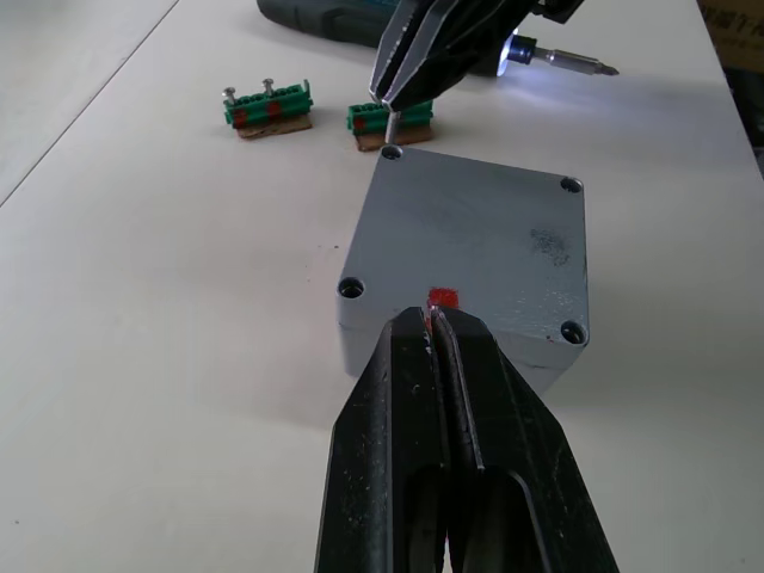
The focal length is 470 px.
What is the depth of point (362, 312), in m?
0.142
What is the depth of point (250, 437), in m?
0.171
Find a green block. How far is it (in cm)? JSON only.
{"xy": [260, 108], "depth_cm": 25.7}
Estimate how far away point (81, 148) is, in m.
0.255
